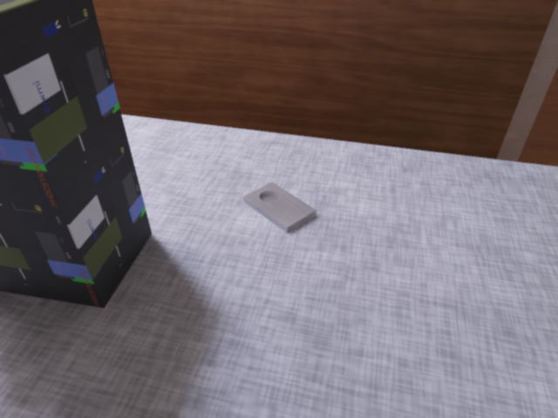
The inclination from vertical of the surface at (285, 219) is 89 degrees.
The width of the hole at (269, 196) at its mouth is 1 in.
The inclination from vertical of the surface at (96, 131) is 0 degrees.
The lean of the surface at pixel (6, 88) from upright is 0 degrees.
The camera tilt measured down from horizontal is 39 degrees.
